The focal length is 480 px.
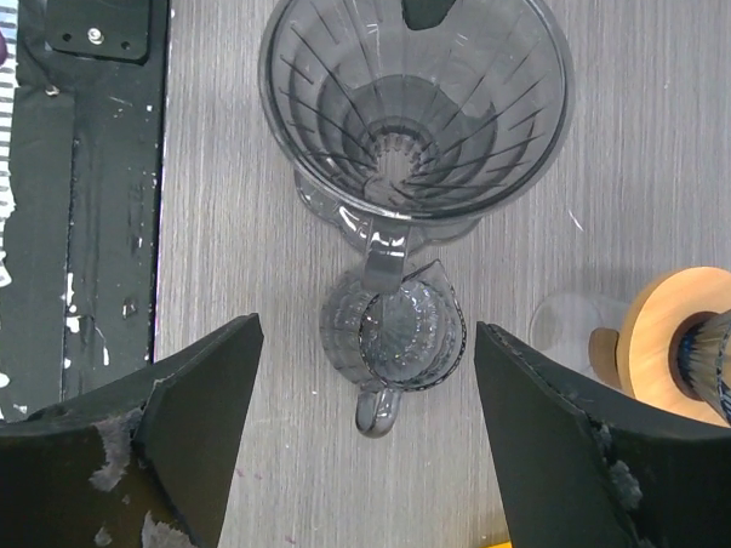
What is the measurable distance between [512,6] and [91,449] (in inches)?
7.17

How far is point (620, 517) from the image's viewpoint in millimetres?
65

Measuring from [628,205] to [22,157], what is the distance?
0.53 m

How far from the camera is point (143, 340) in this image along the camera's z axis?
373mm

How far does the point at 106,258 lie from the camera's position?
0.37 metres

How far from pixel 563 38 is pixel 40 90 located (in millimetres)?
371

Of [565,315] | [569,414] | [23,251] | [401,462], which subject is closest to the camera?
[569,414]

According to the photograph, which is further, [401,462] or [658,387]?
[401,462]

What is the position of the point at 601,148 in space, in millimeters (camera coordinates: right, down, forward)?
(232, -123, 458)

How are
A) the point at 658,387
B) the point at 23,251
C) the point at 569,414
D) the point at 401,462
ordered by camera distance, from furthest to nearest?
the point at 401,462, the point at 23,251, the point at 658,387, the point at 569,414

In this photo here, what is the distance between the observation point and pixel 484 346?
0.14 metres

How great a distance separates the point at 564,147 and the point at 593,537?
0.44 m

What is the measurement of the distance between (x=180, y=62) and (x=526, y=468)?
0.40m

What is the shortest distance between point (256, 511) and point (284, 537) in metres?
0.03

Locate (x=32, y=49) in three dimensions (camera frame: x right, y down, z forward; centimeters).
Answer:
(-24.9, -16.8, 35.5)

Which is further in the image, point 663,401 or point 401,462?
point 401,462

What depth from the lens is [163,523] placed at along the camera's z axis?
8.4cm

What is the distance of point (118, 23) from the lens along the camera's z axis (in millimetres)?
363

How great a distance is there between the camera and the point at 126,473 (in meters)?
0.07

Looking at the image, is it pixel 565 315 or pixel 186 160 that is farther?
pixel 565 315

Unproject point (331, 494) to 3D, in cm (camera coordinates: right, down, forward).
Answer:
(-2.9, 18.7, 40.4)

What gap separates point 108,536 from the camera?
0.07m

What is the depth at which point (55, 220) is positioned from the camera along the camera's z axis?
1.175ft
